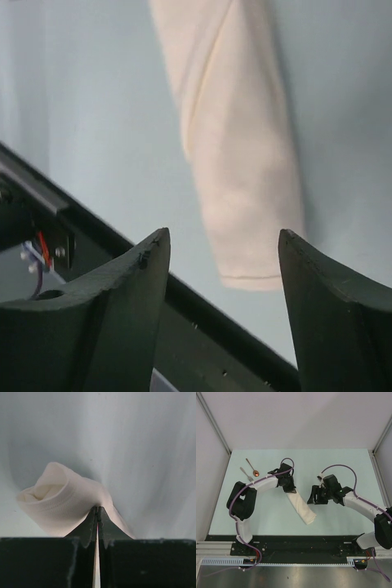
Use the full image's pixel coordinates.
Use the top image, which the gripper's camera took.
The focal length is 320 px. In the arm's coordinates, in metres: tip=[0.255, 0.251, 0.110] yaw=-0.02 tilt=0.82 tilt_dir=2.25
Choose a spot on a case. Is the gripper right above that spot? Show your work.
Case: pixel (236, 154)
Spot straight below the gripper: (305, 182)
Offset right in the image ≈ -0.050 m
Offset up in the image ≈ 0.017 m
Image right, in the arm's axes = (cos(yaw), sin(yaw)) = (cos(-0.02), sin(-0.02)) = (1.000, -0.020)
Image up, in the arm's axes = (-sin(yaw), cos(yaw)) = (0.020, 1.000)
Move = offset right × image right + offset up × image up = -0.050 × (1.000, -0.020) + 0.017 × (0.020, 1.000) = (-0.050, 0.018) m
Goal = tip + move = (0.255, 0.251) + (-0.050, 0.018) = (0.205, 0.269) m
Distance to move = √((-0.050)² + 0.018²) = 0.053 m
Lined up (within 0.02 m)? 0.053 ≥ 0.02, so no
